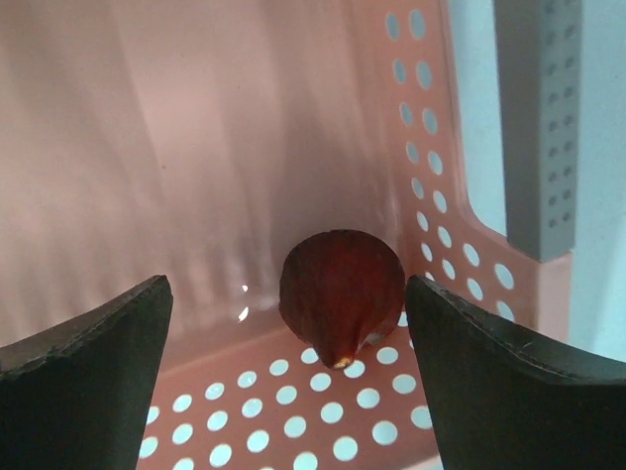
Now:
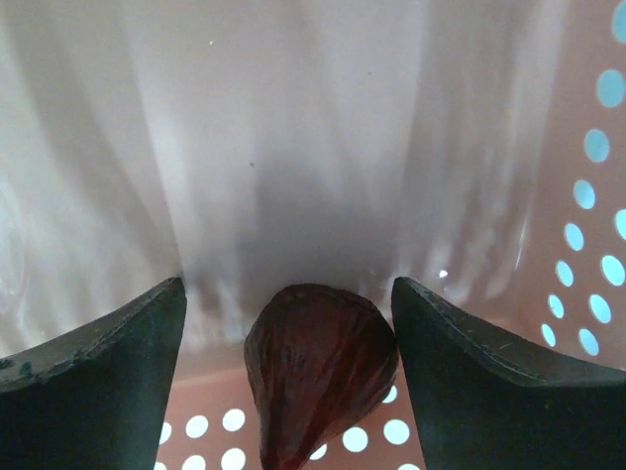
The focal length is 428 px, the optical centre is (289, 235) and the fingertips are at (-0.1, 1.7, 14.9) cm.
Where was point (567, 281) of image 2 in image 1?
[424, 225]
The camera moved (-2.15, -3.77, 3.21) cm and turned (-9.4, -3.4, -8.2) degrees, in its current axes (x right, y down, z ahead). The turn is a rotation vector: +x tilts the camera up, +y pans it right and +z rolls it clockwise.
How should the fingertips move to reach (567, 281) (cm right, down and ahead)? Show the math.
Match in image 1: (424, 225)
Lens distortion: small
Without the rotation = (424, 225) rotated by (9.4, 3.4, 8.2) degrees = (460, 175)
Shift in x = 460 - 567 = -107 px
Pixels from centre = 460 - 289 = 171 px
Depth = (focal length * move right - pixels from centre * move ahead) / shift = (428 * (-2.15) - 171 * 3.21) / (-107) = (-920.2 - 548.91) / (-107) = -1469.11 / (-107) = 13.7 cm
Right of the camera = (x - centre x) * depth / focal length = (567 - 289) * 13.7 / 428 = 8.9 cm
Down from the camera = (y - centre y) * depth / focal length = (281 - 235) * 13.7 / 428 = 1.5 cm
Offset = (right, down, depth) - fingertips = (8.9, 1.5, 13.7) - (-0.1, 1.7, 14.9) = (9.0, -0.2, -1.2) cm
Between the fingers? no
